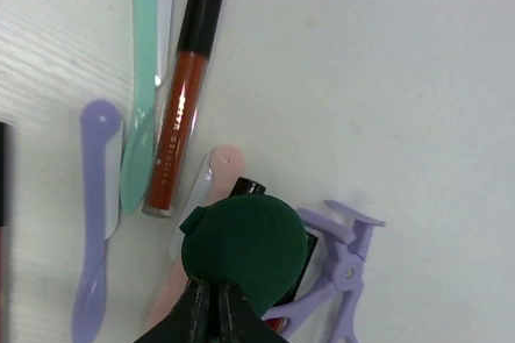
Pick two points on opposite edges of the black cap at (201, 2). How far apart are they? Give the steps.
Physical span ≈ 1.3 cm
Edge pixels: (189, 0), (220, 7)
Span in pixels = √((220 − 189)² + (7 − 0)²) = 32 px
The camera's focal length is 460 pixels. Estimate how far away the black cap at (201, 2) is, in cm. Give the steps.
Distance = focal length × physical span ÷ span in pixels = 460 × 1.3 ÷ 32 = 18.7 cm
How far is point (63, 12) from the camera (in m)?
0.167
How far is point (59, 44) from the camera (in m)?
0.169
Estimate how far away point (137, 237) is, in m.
0.191
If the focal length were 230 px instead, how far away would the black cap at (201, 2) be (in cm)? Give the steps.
Distance = focal length × physical span ÷ span in pixels = 230 × 1.3 ÷ 32 = 9.3 cm
